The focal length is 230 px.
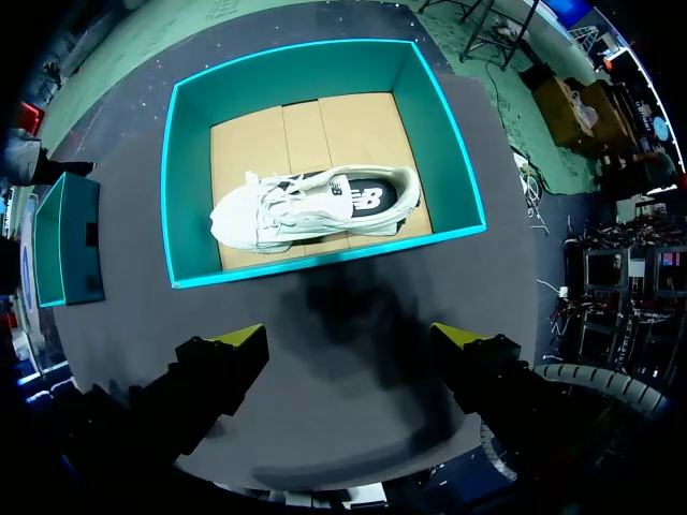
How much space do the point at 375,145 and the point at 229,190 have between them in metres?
0.26

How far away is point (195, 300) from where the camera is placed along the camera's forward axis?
32.9 cm

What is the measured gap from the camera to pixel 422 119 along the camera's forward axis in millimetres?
296

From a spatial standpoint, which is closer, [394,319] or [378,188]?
[378,188]

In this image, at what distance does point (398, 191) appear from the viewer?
11.76 inches

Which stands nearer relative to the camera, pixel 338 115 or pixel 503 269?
pixel 338 115

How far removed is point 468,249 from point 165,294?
0.58 m

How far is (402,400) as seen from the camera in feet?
1.17

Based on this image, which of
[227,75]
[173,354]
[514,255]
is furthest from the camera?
[514,255]

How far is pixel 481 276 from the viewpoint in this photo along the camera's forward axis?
1.244 ft

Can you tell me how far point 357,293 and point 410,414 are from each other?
0.949ft

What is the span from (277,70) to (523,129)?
1.97m

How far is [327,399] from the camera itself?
34.5cm

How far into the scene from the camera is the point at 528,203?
1226mm

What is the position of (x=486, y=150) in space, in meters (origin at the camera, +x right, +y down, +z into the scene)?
(0.296, -0.207, 0.391)

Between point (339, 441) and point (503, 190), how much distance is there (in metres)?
0.63

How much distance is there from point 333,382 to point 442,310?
0.23 metres

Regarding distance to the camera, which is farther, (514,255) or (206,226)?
(514,255)

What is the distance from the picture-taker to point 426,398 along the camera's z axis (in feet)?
1.19

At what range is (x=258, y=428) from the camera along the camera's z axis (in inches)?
12.93

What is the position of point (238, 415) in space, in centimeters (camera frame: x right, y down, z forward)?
(-22.2, 34.2, 32.6)

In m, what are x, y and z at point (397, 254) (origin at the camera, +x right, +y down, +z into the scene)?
(0.080, 0.012, 0.364)

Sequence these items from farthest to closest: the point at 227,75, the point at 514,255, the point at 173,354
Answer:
the point at 514,255 → the point at 173,354 → the point at 227,75
